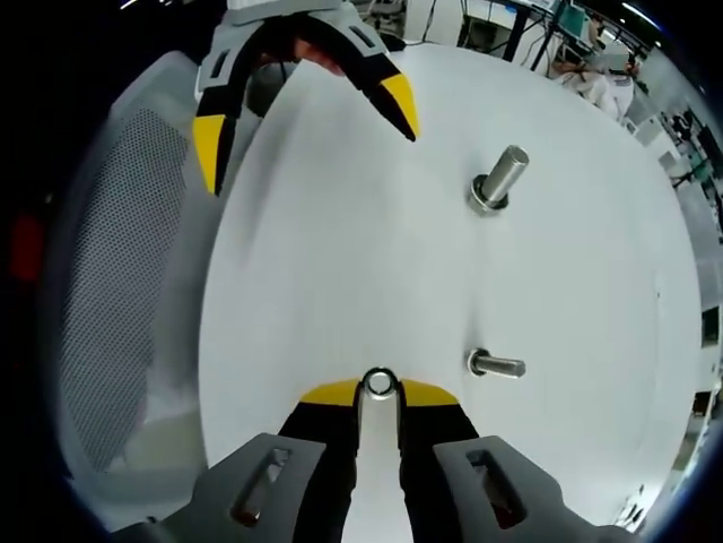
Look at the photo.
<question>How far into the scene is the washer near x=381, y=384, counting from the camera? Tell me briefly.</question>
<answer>Approximately 124 millimetres.</answer>
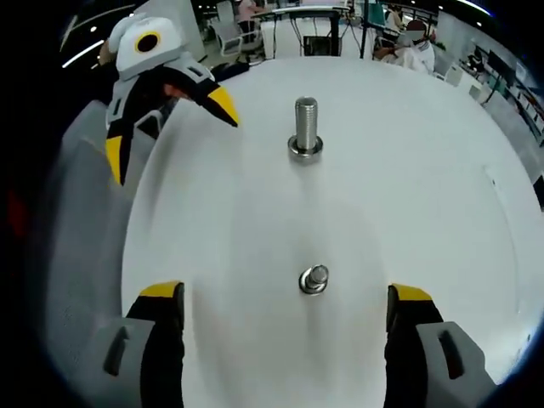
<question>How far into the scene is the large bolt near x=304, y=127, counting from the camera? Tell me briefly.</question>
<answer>Approximately 145 millimetres.</answer>
